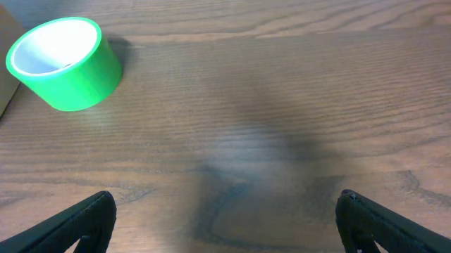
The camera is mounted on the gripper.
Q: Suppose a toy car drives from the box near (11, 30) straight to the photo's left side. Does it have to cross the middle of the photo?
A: no
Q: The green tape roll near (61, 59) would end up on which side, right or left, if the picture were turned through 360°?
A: left
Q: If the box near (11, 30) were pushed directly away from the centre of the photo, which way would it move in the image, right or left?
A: left
